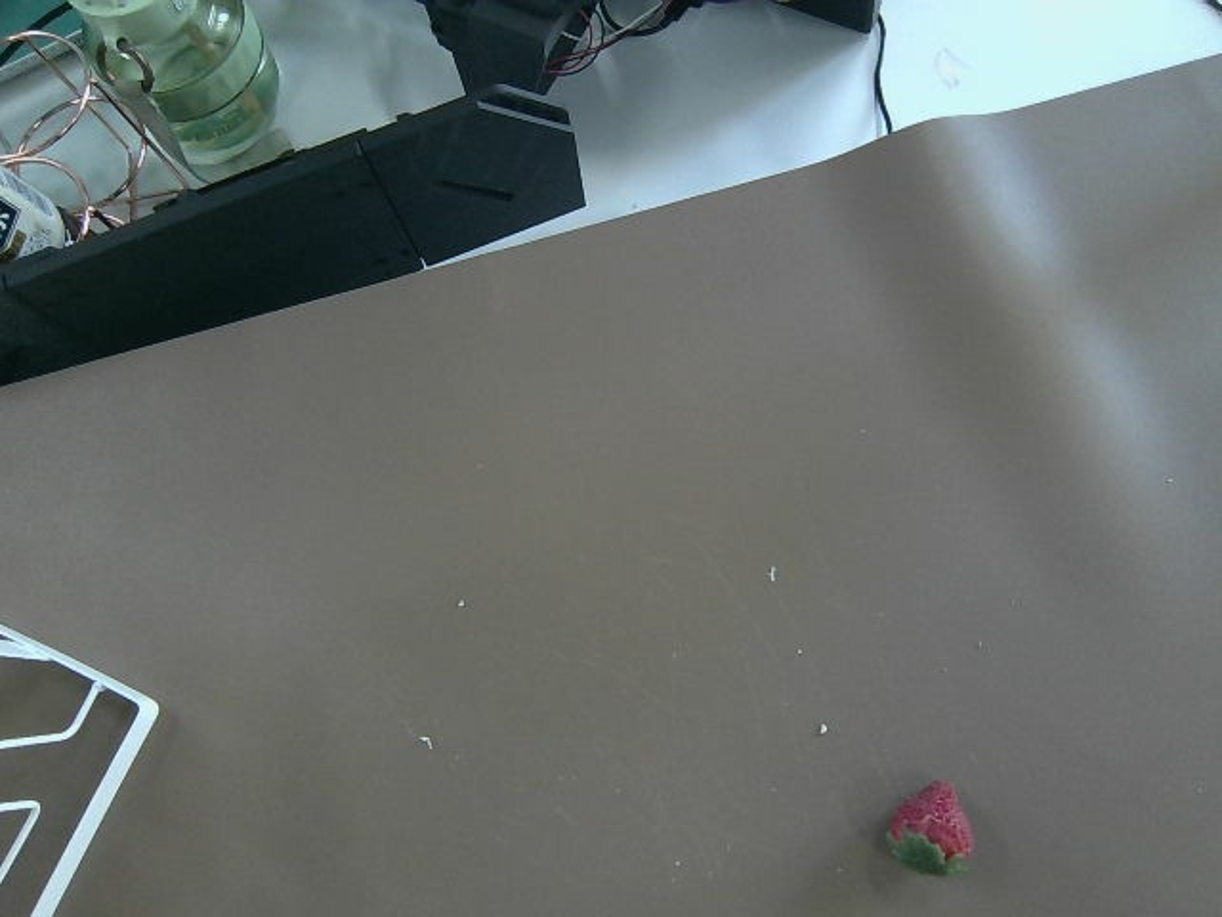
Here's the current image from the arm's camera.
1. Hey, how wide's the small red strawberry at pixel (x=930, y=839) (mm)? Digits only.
32
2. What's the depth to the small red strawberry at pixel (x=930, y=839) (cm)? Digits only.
35.1
